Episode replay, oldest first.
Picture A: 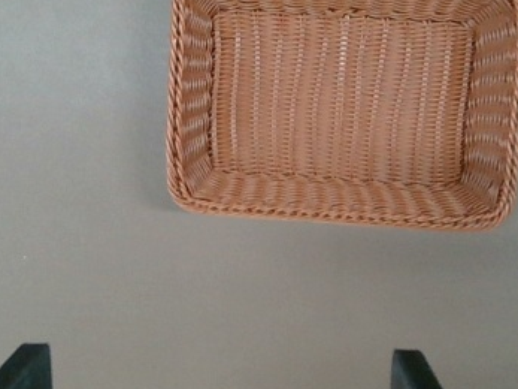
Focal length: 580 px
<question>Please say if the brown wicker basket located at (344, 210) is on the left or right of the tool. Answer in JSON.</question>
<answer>{"estimate": "right"}</answer>
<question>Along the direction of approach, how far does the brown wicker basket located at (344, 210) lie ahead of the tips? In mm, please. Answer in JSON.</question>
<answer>{"estimate_mm": 420}</answer>
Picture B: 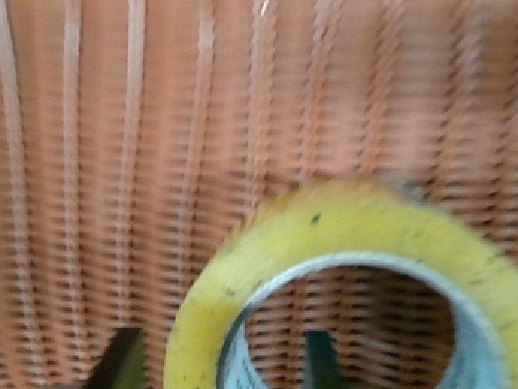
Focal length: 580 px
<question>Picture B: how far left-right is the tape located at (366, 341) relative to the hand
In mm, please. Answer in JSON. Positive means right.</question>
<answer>{"right_mm": 51}</answer>
